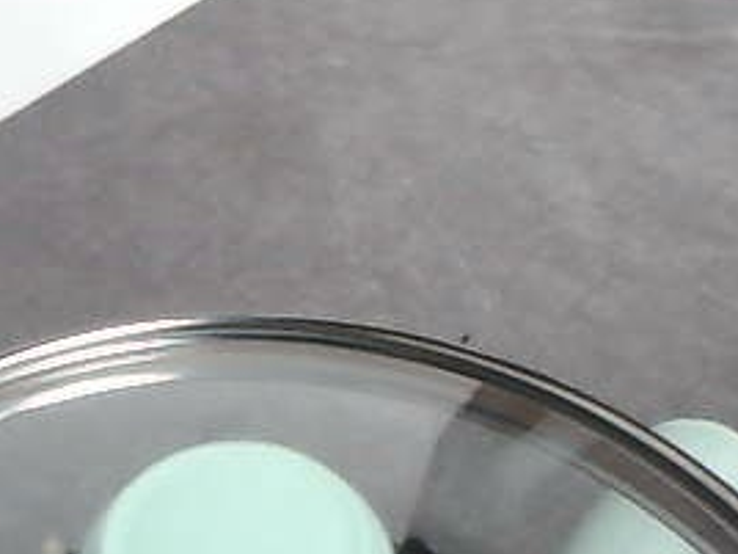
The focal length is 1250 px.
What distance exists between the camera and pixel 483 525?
19.1cm

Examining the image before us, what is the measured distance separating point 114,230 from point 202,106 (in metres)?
0.119

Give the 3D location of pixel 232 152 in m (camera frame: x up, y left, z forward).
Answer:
(0.062, 0.068, 0.619)

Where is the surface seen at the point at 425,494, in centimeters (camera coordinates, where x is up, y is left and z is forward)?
(-3.4, -0.9, 19.4)

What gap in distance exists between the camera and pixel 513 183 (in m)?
0.598

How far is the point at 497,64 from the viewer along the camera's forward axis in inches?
27.23

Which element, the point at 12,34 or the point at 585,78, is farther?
the point at 585,78

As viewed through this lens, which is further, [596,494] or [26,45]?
[26,45]

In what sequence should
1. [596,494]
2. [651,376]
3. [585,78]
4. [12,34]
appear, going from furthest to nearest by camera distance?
1. [585,78]
2. [12,34]
3. [651,376]
4. [596,494]

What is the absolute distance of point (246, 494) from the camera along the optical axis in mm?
118

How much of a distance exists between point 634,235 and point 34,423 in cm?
41.1

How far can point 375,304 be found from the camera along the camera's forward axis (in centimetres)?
52.4

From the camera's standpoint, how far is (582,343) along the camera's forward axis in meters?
0.505

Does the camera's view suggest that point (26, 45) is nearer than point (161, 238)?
No

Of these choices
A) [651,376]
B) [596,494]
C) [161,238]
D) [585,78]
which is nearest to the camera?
[596,494]

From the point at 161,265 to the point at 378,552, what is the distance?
17.32 inches

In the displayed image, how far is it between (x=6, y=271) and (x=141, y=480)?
0.441 m

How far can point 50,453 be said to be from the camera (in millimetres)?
193

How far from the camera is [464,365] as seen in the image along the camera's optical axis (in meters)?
0.193

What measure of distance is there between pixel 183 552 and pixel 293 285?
423 millimetres

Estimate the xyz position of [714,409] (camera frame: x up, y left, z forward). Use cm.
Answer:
(-4.9, -12.6, 47.6)

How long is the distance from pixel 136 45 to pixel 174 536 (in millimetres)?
631

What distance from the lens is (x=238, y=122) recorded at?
0.642 m
